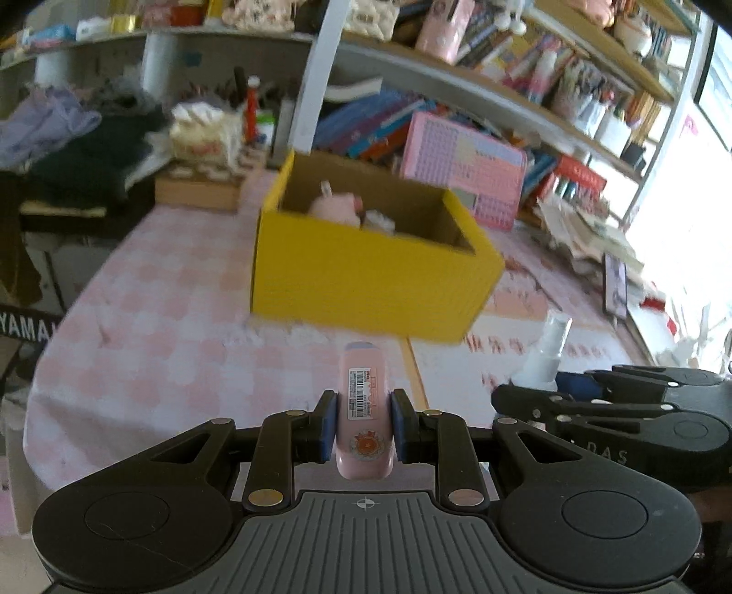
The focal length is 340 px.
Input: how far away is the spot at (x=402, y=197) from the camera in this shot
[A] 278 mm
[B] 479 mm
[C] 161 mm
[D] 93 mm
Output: [B]
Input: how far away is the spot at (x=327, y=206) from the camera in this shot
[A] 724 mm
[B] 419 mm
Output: [B]
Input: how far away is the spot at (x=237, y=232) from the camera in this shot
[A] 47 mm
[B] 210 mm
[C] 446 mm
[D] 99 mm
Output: [C]
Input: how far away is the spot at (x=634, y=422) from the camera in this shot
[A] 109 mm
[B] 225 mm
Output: [A]
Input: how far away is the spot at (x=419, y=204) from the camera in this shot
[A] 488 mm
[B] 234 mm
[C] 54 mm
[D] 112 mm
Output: [A]
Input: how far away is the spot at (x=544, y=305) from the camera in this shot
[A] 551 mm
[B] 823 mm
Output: [A]
